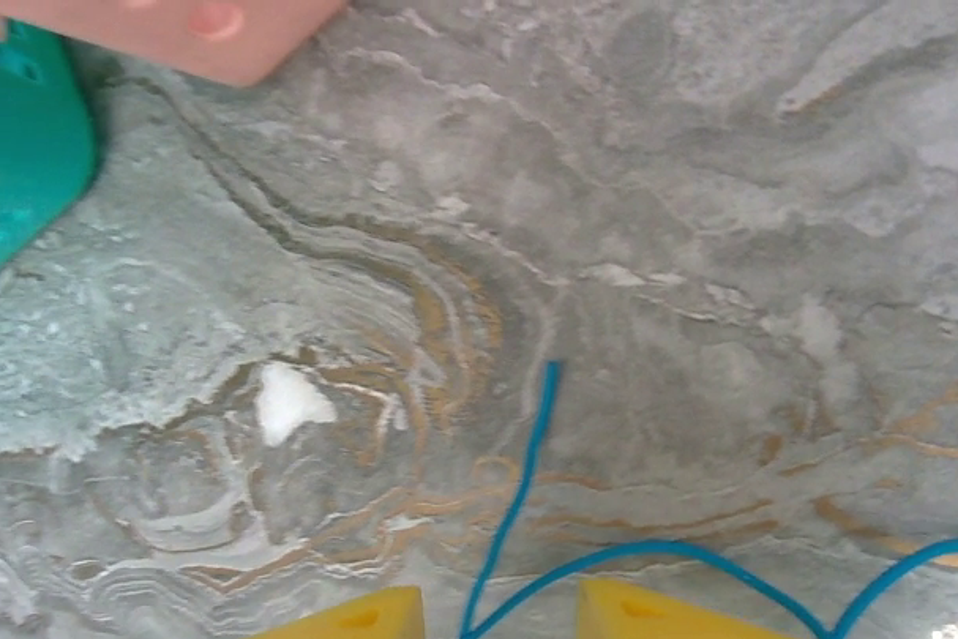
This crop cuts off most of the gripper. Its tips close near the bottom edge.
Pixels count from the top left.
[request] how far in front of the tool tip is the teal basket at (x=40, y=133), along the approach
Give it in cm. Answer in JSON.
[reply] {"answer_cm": 6.9}
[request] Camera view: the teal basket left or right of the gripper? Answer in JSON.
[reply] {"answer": "left"}
